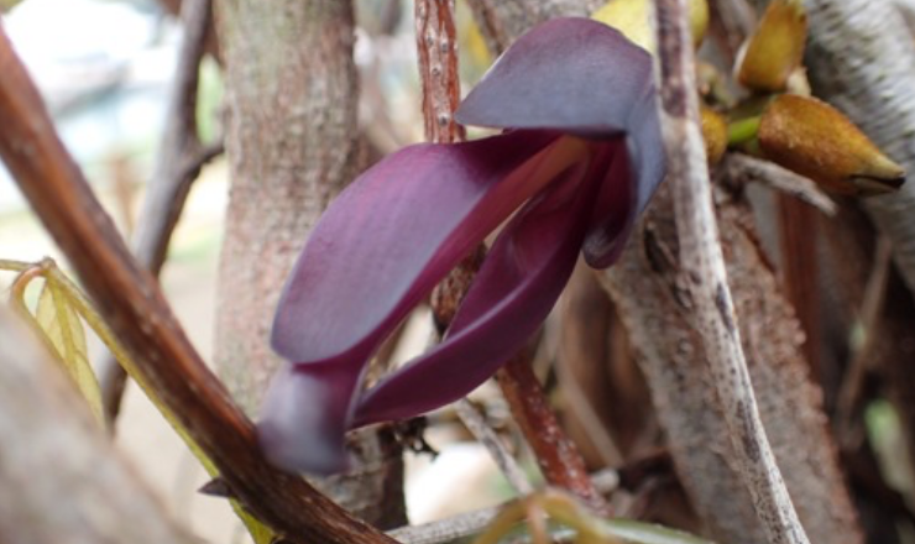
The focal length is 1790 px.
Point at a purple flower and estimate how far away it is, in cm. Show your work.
Pixel: (444, 219)
Opposite edges: (266, 449), (644, 52)
Span in the image = √((644 − 266)² + (449 − 52)²) = 548 px
Physical span ≈ 6.9 cm
Depth = focal length × physical span ÷ span in the image = 1790 × 6.9 ÷ 548 = 22.5 cm
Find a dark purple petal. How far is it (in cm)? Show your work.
Pixel: (387, 272)
Opposite edges: (259, 430), (518, 131)
Span in the image = √((518 − 259)² + (430 − 131)²) = 396 px
Physical span ≈ 4.8 cm
Depth = focal length × physical span ÷ span in the image = 1790 × 4.8 ÷ 396 = 21.7 cm
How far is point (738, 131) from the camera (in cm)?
30.2
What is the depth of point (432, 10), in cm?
26.8
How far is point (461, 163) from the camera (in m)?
0.232
